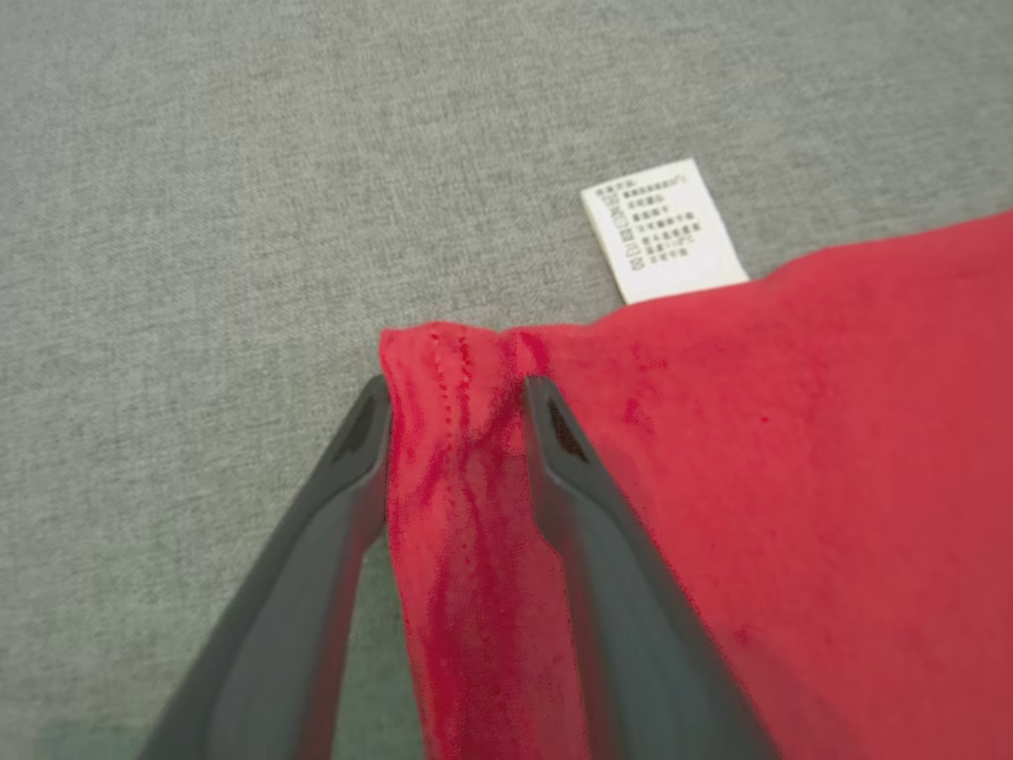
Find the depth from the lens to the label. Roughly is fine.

I'd say 109 mm.

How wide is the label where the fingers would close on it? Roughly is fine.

I'd put it at 26 mm.

